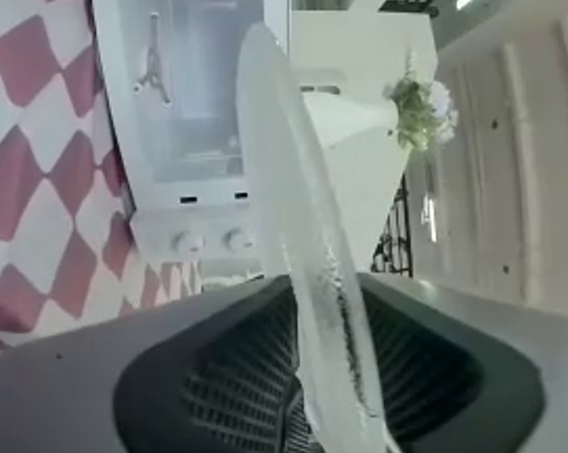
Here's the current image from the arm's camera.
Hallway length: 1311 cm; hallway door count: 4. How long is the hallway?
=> The hallway is 1311 cm long.
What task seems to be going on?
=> Handling a plate near a microwave
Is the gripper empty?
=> No, it is holding a thin, pale, translucent object.
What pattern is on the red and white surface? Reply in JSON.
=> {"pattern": "checkered"}
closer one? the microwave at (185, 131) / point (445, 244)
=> The microwave at (185, 131)
